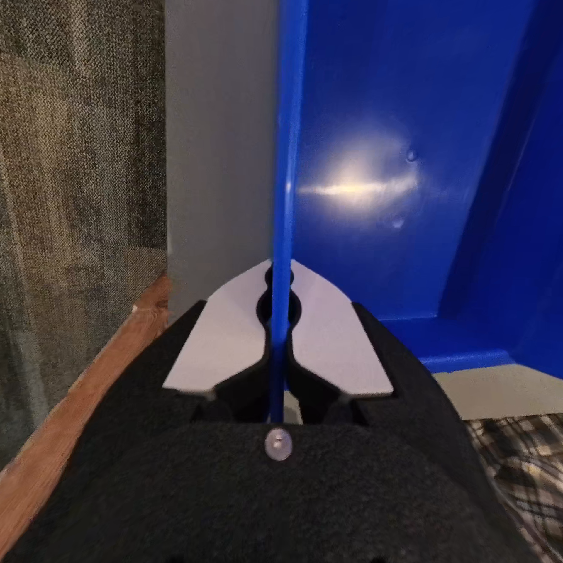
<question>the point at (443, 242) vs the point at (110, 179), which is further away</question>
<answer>The point at (110, 179).</answer>
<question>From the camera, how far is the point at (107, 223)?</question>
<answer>80.2 centimeters.</answer>
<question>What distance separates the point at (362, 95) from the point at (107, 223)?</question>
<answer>92.1 centimeters.</answer>
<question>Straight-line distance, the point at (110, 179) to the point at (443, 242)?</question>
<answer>93.3 centimeters.</answer>
